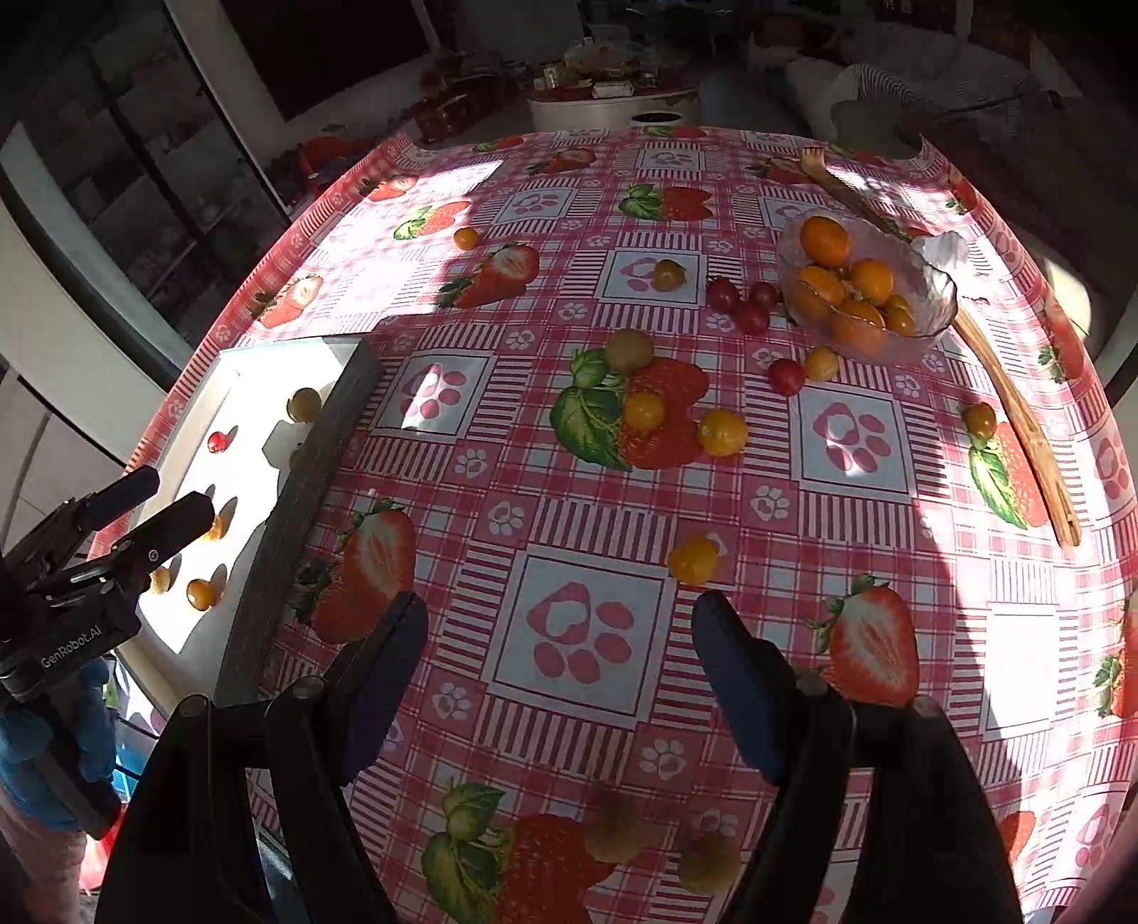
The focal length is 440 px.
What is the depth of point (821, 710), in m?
0.061
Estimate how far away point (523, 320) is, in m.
0.284
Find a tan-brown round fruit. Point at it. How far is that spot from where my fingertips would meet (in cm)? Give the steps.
Where the fingertips would meet: pixel (561, 605), depth ≈ 12.9 cm
Tan-brown round fruit: pixel (630, 347), depth ≈ 22.7 cm
Ahead = object depth − fingertip depth = 22.7 − 12.9 = 9.8 cm
Right of the fingertips ≈ 3.8 cm
Down from the fingertips ≈ -11.1 cm
Straight-line distance = √(ahead² + right² + down²) = √(9.8² + 3.8² + (-11.1)²) = 15.3 cm
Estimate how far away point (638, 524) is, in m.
0.202
